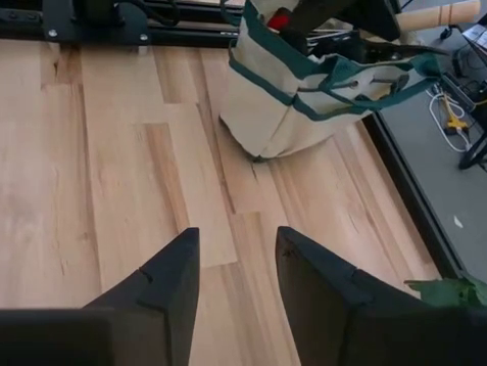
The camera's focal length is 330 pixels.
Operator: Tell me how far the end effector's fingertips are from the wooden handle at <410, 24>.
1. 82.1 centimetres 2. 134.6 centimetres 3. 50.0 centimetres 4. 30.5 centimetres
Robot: 4
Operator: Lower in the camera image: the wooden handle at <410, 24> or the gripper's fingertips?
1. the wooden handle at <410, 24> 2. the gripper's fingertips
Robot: 2
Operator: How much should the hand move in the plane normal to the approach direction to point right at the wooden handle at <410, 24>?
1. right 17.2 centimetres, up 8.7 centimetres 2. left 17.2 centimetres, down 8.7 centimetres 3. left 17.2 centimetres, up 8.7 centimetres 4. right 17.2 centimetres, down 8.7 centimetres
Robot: 1
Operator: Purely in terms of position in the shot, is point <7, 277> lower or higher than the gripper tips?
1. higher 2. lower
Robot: 2
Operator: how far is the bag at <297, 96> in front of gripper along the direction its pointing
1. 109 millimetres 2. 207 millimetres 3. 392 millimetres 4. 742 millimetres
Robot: 2
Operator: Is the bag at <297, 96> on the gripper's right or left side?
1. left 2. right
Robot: 2
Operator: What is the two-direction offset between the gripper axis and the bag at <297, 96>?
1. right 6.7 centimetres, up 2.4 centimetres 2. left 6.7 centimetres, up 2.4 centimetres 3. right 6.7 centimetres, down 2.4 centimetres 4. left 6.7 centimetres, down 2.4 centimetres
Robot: 1
